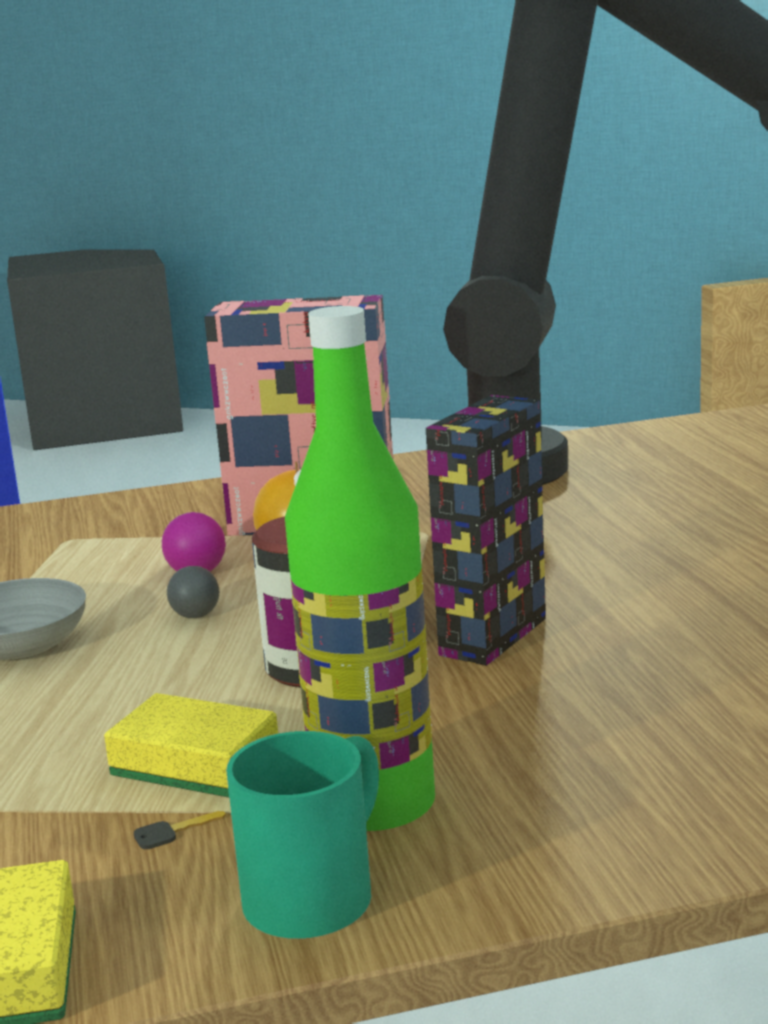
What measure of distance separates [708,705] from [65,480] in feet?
10.376

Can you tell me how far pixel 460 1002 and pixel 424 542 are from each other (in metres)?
0.737

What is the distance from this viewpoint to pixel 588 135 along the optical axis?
3.790 metres

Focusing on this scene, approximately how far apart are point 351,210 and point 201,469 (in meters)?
0.895

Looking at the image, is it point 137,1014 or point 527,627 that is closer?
point 137,1014

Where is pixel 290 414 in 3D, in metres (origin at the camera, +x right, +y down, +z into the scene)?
(-0.085, -0.089, 1.280)

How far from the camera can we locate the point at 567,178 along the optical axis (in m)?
3.850

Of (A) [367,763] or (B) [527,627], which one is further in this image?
(B) [527,627]

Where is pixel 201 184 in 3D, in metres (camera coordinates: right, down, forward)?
(-0.557, -0.999, 4.285)

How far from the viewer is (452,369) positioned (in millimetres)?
4168

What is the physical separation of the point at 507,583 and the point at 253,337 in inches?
14.59

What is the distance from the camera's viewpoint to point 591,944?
73.1 cm

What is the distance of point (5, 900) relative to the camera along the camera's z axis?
0.725 m

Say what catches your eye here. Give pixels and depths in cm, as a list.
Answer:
- key (168, 831): 83.6 cm

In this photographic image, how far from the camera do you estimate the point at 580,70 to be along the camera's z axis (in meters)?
1.296

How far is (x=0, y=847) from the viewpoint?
837 mm

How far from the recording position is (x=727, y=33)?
1327 millimetres

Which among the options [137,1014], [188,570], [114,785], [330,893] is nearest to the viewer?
[137,1014]
